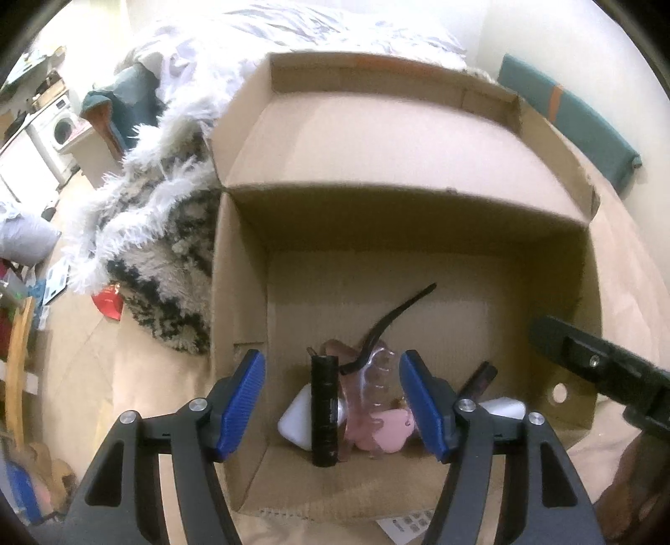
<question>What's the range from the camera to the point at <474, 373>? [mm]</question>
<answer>205 mm.</answer>
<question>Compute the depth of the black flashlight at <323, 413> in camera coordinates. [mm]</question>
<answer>164 mm.</answer>
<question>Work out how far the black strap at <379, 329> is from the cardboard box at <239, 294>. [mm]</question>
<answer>117 mm.</answer>
